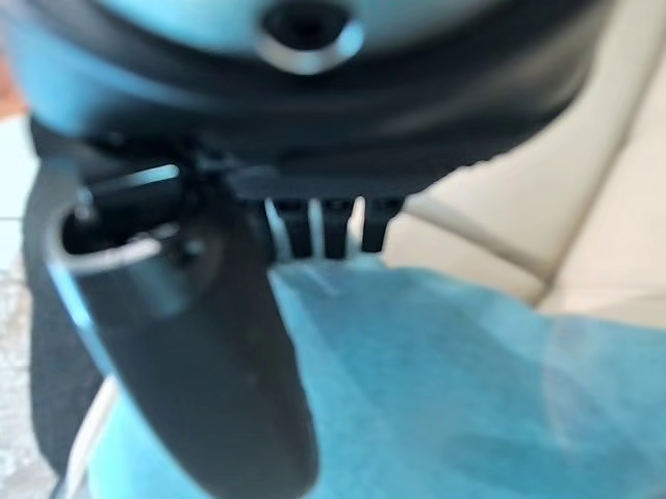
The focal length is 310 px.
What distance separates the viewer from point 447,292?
0.170m

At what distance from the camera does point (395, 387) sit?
15.0cm

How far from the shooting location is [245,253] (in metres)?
0.071

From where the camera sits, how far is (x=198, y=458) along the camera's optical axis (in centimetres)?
7.8

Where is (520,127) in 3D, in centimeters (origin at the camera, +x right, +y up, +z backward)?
(3.7, 2.6, -6.2)

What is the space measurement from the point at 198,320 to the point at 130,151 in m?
0.033

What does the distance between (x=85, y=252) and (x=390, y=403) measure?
0.435 ft

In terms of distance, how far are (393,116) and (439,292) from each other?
13.3cm

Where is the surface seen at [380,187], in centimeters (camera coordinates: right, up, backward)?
(1.1, 1.7, -7.2)

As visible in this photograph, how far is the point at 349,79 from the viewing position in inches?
2.03

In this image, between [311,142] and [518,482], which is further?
[518,482]

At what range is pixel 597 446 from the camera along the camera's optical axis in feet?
0.350

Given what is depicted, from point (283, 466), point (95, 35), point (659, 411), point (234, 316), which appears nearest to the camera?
point (95, 35)

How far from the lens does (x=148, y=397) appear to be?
0.068m

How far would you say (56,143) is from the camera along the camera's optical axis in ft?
0.194

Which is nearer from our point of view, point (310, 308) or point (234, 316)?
point (234, 316)

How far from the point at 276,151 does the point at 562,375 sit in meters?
0.153

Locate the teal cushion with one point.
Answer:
(416, 385)
